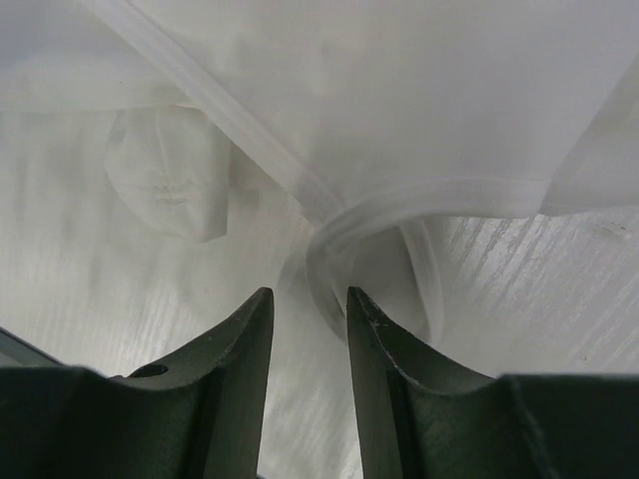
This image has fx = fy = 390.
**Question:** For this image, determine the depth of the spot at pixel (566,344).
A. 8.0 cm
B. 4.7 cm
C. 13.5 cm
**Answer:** C

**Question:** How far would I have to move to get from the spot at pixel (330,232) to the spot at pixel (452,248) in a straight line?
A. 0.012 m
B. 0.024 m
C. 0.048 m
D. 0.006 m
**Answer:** C

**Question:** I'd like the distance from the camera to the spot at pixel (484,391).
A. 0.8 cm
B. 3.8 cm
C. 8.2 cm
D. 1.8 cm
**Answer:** B

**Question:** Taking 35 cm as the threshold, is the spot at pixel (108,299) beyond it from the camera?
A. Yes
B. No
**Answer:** B

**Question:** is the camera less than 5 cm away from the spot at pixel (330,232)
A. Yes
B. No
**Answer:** B

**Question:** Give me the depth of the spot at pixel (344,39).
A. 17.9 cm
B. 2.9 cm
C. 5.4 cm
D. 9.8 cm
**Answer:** D

